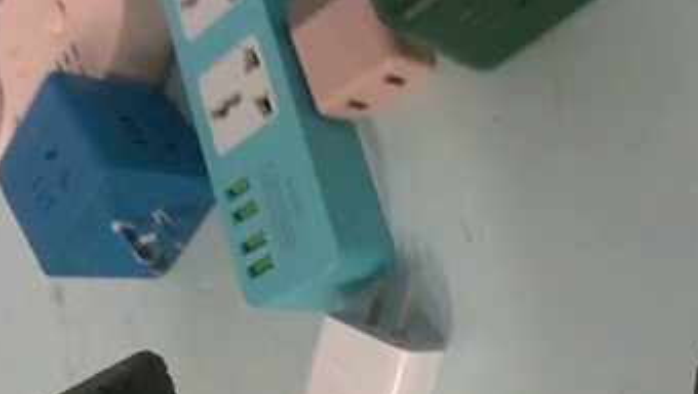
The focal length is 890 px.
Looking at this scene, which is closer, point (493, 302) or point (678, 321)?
point (678, 321)

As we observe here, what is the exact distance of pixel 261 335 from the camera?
35.7 cm

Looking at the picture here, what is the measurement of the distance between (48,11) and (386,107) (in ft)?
0.61

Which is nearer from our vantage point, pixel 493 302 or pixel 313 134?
pixel 493 302

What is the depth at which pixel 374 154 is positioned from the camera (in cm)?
32.7

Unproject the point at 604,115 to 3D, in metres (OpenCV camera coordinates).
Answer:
(0.079, -0.025, 0.269)

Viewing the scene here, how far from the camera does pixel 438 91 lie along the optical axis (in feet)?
1.02

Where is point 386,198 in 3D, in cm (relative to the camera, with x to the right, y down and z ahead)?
(1.5, 0.1, 32.1)

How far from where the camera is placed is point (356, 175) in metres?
0.32

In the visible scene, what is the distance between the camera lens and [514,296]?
283mm

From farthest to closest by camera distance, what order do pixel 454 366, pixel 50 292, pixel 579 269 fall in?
pixel 50 292 > pixel 454 366 > pixel 579 269

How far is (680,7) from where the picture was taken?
0.26 metres

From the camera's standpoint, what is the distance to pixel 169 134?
0.37 m

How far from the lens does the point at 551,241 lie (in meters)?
0.28

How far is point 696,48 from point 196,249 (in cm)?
22.4

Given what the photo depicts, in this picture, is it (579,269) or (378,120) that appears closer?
(579,269)

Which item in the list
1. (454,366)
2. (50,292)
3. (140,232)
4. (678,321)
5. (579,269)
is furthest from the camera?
(50,292)

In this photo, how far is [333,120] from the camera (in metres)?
0.33

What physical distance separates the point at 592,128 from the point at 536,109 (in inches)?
0.82

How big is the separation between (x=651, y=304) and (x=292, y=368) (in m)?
0.15

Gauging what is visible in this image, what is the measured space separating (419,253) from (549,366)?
0.206ft

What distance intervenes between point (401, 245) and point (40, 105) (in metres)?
0.16

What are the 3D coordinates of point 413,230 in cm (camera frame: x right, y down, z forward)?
(2.4, 1.2, 31.2)
